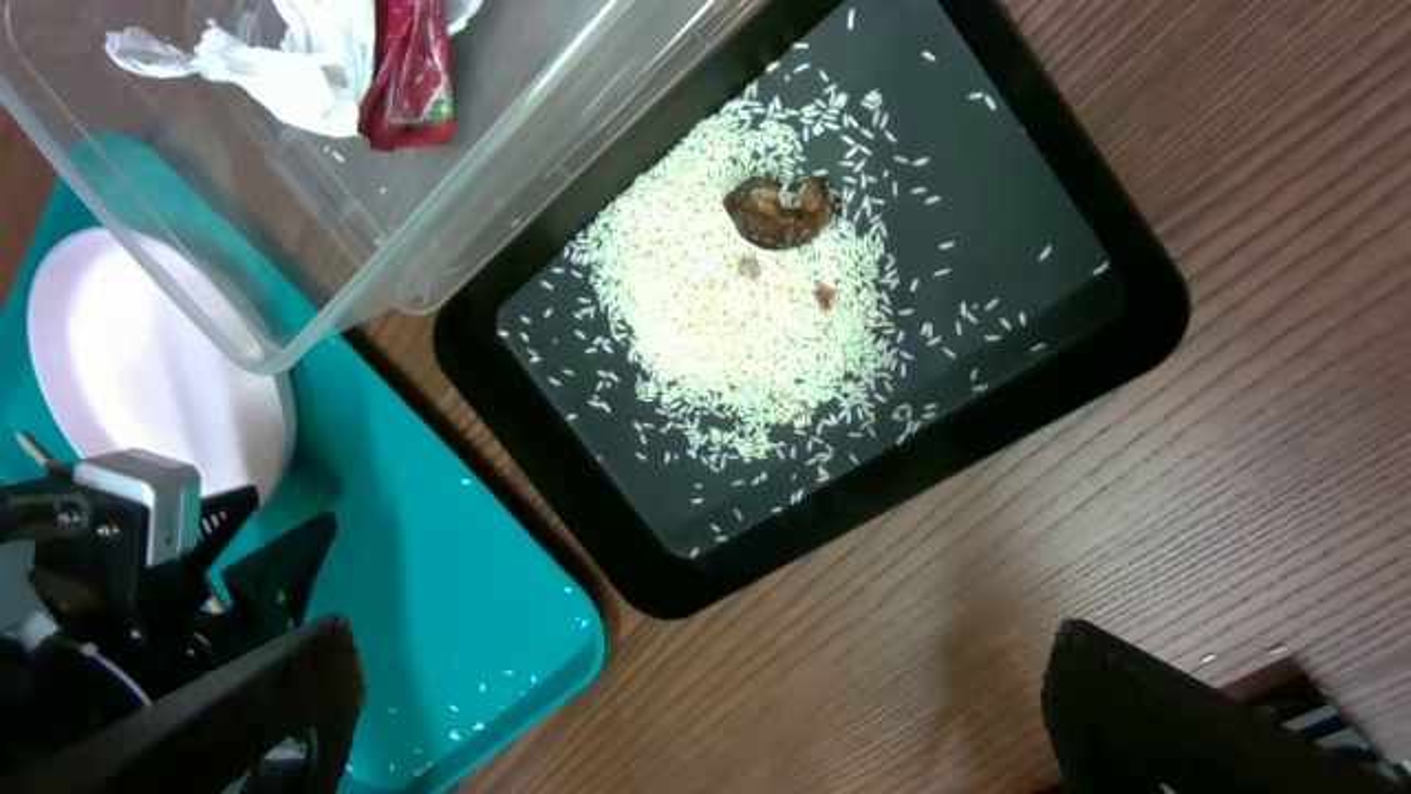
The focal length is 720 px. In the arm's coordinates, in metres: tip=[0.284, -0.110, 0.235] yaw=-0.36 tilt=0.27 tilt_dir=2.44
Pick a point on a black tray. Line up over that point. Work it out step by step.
Black tray: pixel (1105, 329)
Where the gripper would land: (840, 298)
Gap right in the picture: about 0.107 m
Gap up in the picture: about -0.006 m
Picture right, in the arm's axes = (cos(yaw), sin(yaw)) = (cos(-0.36), sin(-0.36)) = (0.936, -0.352)
Picture up, in the arm's axes = (-sin(yaw), cos(yaw)) = (0.352, 0.936)
Move = gap right * picture right + gap up * picture up = 0.107 * (0.936, -0.352) + (-0.006) * (0.352, 0.936) = (0.098, -0.043) m
New position = tip + move = (0.284, -0.110) + (0.098, -0.043) = (0.382, -0.153) m
Distance to move = sqrt(0.098^2 + (-0.043)^2) = 0.107 m
Lined up to begin with (within 0.02 m)? 0.107 >= 0.02, so no
